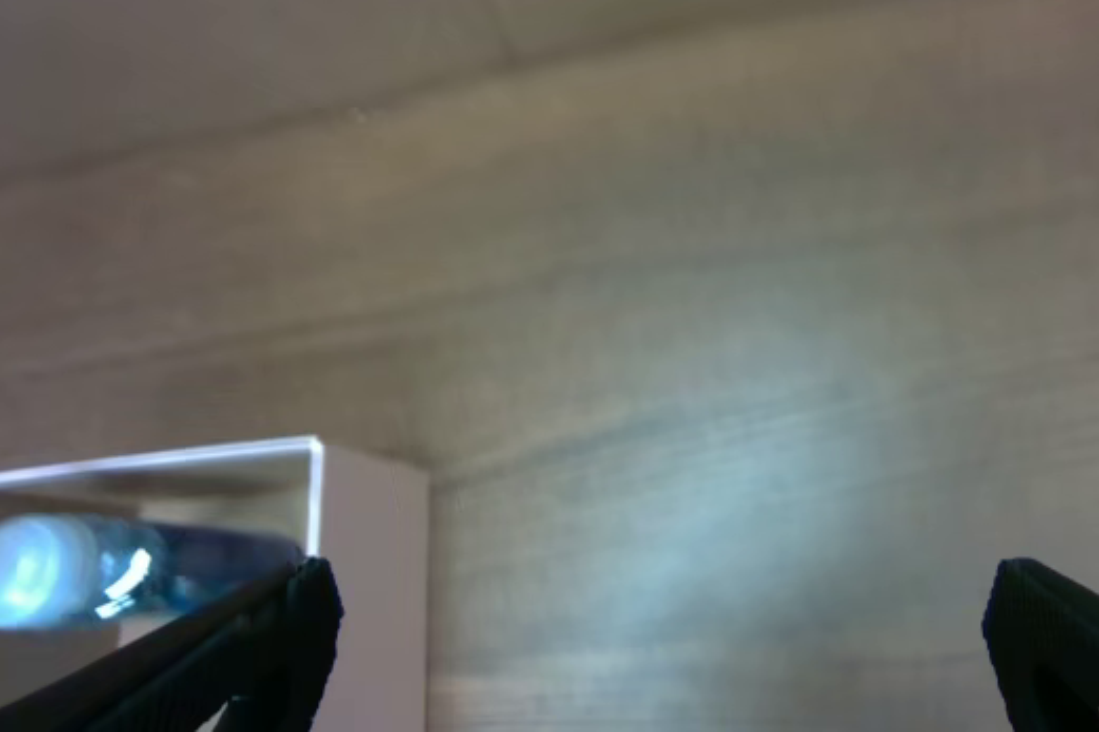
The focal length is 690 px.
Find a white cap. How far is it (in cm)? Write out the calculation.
Pixel: (41, 555)
Edges: (41, 515), (41, 627)
Size in the image = 627 - 515 = 112 px
True size ~ 4.3 cm
Distance from the camera = focal length * true size / size in the image = 690 * 4.3 / 112 = 26.5 cm
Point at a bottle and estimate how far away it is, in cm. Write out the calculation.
Pixel: (83, 570)
Edges: (143, 522), (143, 612)
Size in the image = 612 - 522 = 90 px
True size ~ 3.8 cm
Distance from the camera = focal length * true size / size in the image = 690 * 3.8 / 90 = 29.1 cm
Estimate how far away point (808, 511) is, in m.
0.350
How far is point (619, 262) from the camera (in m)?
0.412
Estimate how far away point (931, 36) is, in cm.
43.0
